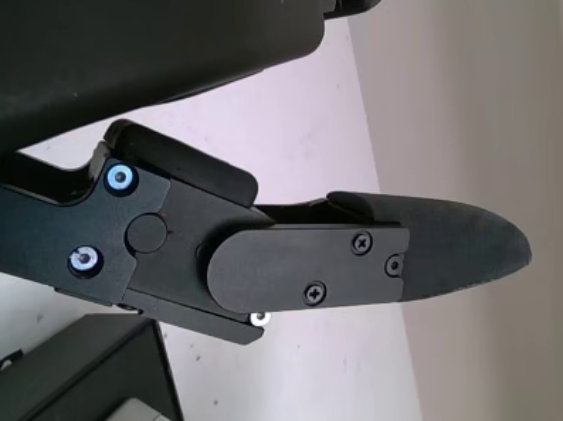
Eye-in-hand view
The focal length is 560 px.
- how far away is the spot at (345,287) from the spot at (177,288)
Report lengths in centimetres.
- About 2.9 centimetres apart.
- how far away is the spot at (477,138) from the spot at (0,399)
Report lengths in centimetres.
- About 44.7 centimetres apart.
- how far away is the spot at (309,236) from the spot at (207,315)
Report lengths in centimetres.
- About 2.1 centimetres apart.
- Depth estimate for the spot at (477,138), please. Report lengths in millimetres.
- The depth is 504 millimetres.
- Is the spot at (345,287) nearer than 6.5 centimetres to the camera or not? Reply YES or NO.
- NO
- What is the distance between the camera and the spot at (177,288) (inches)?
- It's roughly 3.4 inches from the lens.
